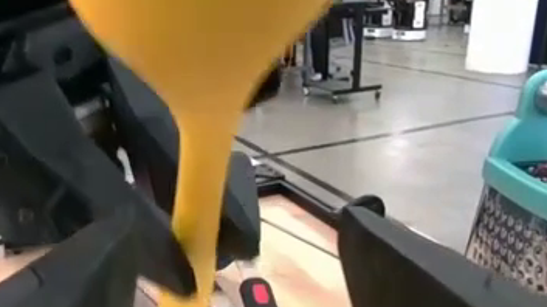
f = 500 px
Input: Can you tell me whether the spot at 301,234 or the spot at 499,269 is closer to the camera?
Output: The spot at 499,269.
Input: What's the camera's distance to the spot at 431,8 (inches)? Round it.
Output: ~235 inches.
Input: Where along the depth axis is the spot at 414,217, counting from the camera (inches)? Round it.
Output: ~106 inches.
Input: How far away from the viewer does the spot at 509,101 sit (inches)? Round it.
Output: ~198 inches.
Input: Length of the straight line joining the spot at 209,123 and the spot at 301,234 (inches)? Round it.
Output: ~24 inches.
Input: Does the spot at 518,304 or the spot at 209,123 sit farther from the camera?
Output: The spot at 209,123.
